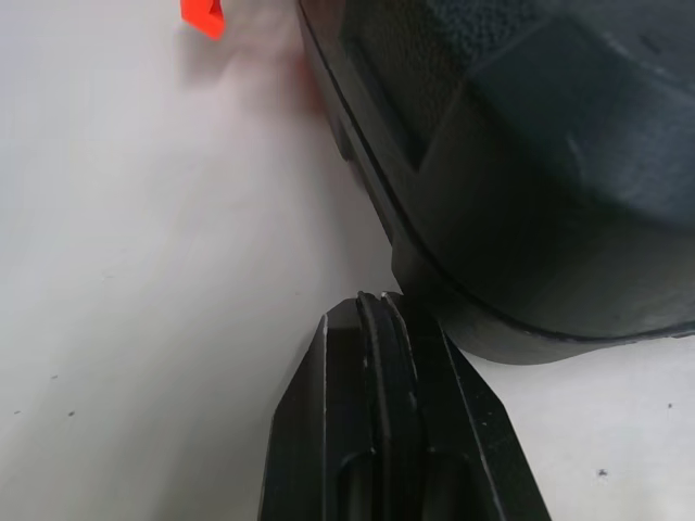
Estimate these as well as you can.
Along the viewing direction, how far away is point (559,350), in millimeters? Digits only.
73
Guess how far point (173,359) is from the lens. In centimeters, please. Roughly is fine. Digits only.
9
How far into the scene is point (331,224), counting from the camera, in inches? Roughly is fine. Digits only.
4
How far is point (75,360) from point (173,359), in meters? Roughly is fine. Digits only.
0.02
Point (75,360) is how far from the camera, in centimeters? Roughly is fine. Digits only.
9
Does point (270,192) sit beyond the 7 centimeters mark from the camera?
yes
